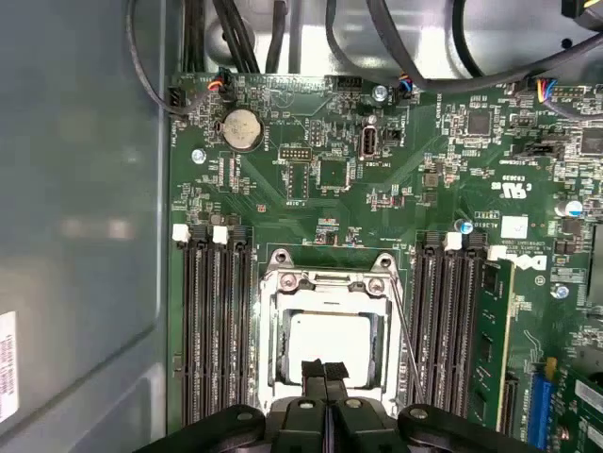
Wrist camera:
The green module at pixel [490, 329] appears at a camera distance of 17.9 cm.
In camera coordinates, the case wall at pixel [84, 218] has a depth of 13.5 cm.
The camera's distance to the cpu cover at pixel [325, 282] comes out to 19.6 cm.
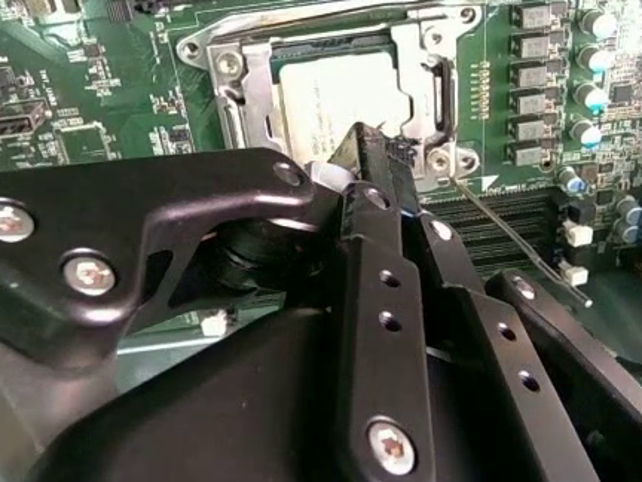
The surface at [306, 408] appears at a camera distance of 7.7 cm.
In camera coordinates, the cpu cover at pixel [428, 64] has a depth of 19.9 cm.
The camera's distance to the surface at [376, 177] comes out to 13.8 cm.
